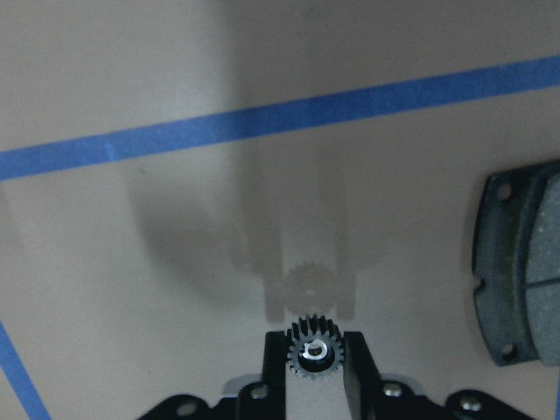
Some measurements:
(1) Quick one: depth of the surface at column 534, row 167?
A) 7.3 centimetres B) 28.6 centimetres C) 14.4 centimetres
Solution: C) 14.4 centimetres
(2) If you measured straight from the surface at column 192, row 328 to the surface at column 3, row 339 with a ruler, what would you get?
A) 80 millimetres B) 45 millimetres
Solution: A) 80 millimetres
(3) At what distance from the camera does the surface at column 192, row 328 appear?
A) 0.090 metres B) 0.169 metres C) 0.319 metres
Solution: B) 0.169 metres
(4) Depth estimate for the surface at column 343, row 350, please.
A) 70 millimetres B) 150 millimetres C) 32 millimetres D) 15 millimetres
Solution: B) 150 millimetres
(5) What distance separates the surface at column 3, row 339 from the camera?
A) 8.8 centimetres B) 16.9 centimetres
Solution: B) 16.9 centimetres
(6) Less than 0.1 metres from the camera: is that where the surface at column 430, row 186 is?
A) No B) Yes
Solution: A) No
